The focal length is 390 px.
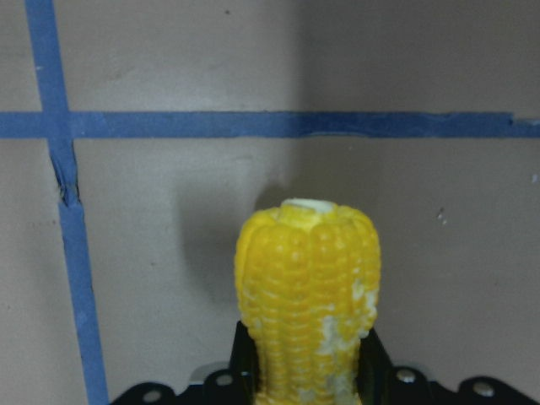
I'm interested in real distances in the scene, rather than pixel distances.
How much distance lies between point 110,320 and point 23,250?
0.050 metres

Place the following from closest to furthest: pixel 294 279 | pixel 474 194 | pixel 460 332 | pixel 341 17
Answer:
1. pixel 294 279
2. pixel 341 17
3. pixel 474 194
4. pixel 460 332

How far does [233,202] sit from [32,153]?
0.282 feet

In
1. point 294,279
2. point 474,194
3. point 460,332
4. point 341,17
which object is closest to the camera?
point 294,279

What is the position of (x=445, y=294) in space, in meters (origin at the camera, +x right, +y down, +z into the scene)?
(0.083, 0.045, 0.188)

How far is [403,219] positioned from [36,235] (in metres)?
0.164

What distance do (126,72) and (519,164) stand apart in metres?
0.170

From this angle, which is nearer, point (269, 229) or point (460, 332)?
point (269, 229)

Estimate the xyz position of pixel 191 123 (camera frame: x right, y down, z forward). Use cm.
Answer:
(-3.4, -3.2, 16.1)

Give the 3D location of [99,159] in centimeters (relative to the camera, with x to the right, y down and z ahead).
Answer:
(-7.3, -1.8, 16.5)

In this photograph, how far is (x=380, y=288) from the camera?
0.186m

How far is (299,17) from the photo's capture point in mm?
150

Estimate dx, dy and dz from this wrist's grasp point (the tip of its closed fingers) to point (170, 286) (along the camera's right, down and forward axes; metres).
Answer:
(-0.060, -0.019, 0.022)

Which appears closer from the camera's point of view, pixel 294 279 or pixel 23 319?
pixel 294 279

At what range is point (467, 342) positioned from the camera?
19.6 centimetres

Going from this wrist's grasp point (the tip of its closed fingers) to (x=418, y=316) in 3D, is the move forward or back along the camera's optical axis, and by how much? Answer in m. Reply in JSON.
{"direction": "forward", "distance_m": 0.032}

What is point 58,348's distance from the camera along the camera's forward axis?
19.0cm

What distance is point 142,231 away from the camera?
0.572ft

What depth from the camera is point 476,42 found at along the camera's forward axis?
154 mm

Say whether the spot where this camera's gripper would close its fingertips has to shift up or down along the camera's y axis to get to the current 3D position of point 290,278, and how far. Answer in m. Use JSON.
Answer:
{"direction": "up", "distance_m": 0.034}

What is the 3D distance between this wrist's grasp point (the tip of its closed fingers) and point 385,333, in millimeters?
56

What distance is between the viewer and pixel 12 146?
16.1 centimetres

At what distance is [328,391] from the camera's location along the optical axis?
0.132 meters

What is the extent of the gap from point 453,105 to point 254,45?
85mm

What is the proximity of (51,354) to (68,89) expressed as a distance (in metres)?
0.128

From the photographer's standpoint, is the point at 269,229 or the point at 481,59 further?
the point at 481,59

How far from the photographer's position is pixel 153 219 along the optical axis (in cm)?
17.3
